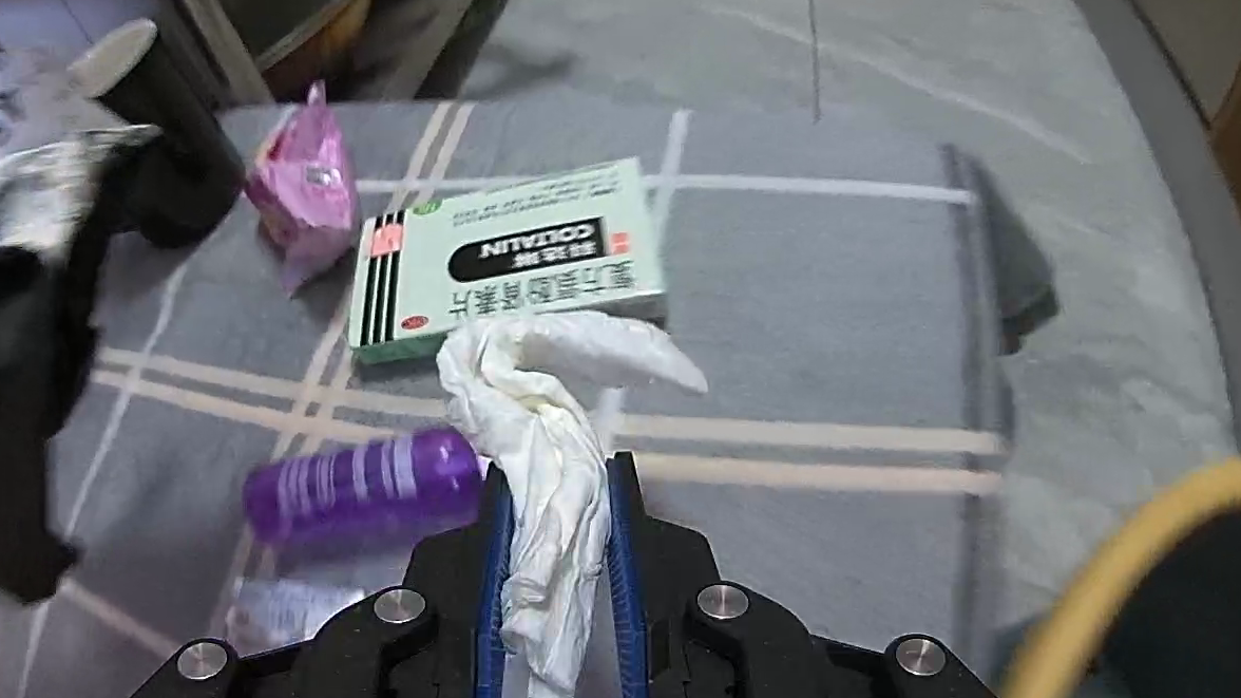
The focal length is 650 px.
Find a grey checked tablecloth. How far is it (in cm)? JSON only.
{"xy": [825, 300], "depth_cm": 23.6}
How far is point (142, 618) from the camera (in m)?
0.21
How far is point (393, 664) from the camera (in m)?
0.07
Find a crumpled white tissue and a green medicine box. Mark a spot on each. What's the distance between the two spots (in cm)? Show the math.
Crumpled white tissue: at (552, 469), depth ≈ 11.2 cm
Green medicine box: at (510, 268), depth ≈ 25.1 cm
Difference in the image plane ≈ 5.0 cm
Depth difference = 25.1 - 11.2 = 13.9 cm
Distance = sqrt(difference in the image plane^2 + depth difference^2) = sqrt(5.0^2 + 13.9^2) = 14.8 cm
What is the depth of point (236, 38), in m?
0.37
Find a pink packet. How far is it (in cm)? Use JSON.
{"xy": [304, 189], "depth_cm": 27.7}
